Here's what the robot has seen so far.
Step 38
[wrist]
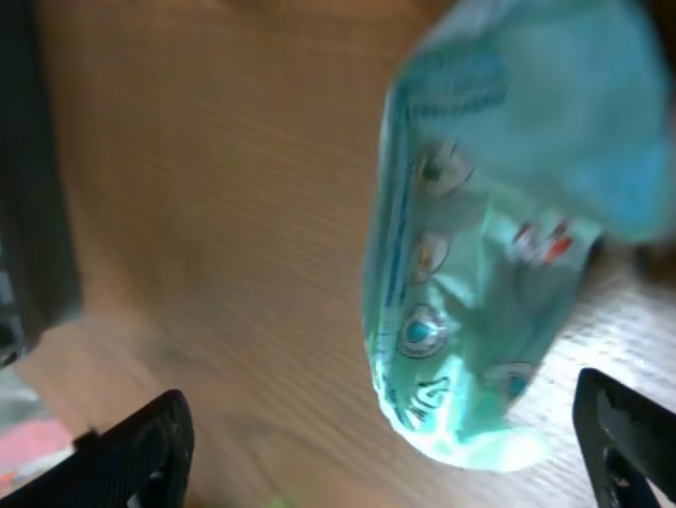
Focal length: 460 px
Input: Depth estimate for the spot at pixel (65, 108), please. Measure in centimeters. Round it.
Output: 28 centimetres
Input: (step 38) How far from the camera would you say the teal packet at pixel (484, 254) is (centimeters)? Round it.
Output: 9 centimetres
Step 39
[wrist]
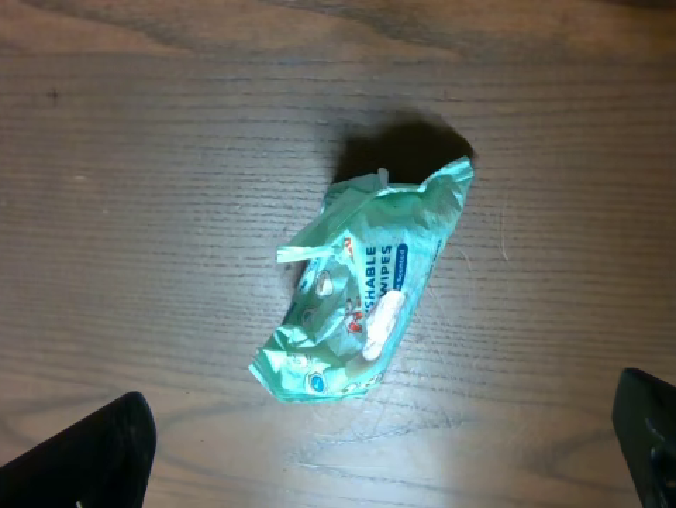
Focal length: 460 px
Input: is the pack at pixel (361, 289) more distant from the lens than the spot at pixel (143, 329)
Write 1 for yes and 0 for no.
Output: 0
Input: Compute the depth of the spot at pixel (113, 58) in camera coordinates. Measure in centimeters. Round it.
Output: 18 centimetres
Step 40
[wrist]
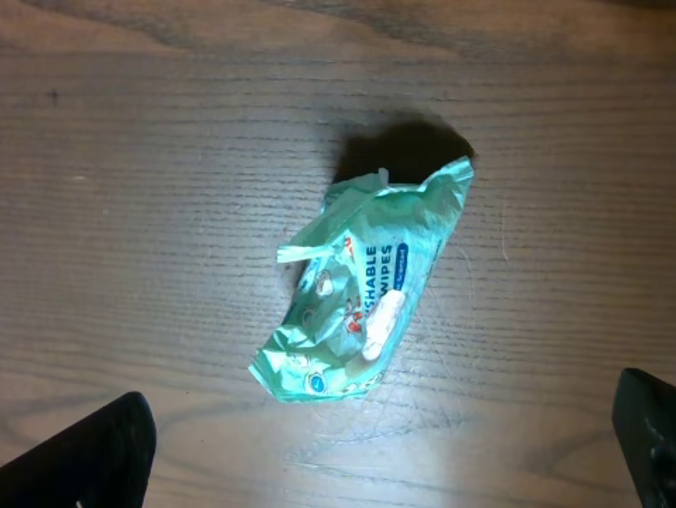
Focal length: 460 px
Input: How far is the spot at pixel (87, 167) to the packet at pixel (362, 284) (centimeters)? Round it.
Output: 14 centimetres
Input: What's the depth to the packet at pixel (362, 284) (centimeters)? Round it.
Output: 16 centimetres
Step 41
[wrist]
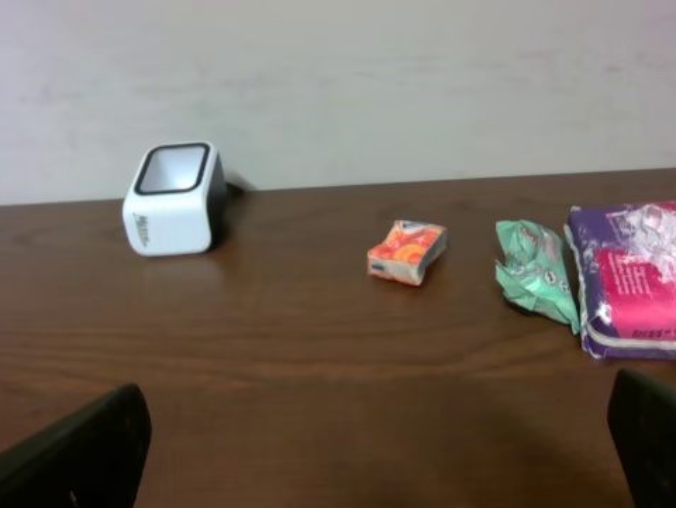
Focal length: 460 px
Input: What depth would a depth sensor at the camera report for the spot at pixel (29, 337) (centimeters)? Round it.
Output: 41 centimetres
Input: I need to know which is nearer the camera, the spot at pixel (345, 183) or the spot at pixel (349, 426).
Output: The spot at pixel (349, 426)
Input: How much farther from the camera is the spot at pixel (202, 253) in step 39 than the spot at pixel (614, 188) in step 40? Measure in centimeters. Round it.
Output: 4 centimetres
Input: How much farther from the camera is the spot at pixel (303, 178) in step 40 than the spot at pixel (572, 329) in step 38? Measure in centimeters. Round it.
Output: 8 centimetres
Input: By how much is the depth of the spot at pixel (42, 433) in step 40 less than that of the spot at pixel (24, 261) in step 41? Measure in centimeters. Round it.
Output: 23 centimetres
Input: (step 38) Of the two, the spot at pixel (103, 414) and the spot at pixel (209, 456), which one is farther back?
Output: The spot at pixel (103, 414)
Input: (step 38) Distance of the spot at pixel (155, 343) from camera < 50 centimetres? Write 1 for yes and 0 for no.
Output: 1
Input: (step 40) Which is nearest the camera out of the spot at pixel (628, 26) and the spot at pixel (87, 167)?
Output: The spot at pixel (628, 26)
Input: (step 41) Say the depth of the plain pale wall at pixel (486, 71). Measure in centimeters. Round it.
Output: 54 centimetres
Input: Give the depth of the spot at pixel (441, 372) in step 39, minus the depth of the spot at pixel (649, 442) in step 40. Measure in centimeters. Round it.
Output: 15 centimetres
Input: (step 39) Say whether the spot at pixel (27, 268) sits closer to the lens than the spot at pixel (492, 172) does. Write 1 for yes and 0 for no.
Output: 0
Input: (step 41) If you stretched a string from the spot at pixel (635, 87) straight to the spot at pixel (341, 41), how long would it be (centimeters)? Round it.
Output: 36 centimetres
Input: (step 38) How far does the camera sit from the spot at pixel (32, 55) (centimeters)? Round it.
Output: 28 centimetres
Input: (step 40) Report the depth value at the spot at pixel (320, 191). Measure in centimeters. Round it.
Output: 20 centimetres
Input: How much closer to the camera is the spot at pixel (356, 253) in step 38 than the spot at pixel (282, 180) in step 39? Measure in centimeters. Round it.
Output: 4 centimetres
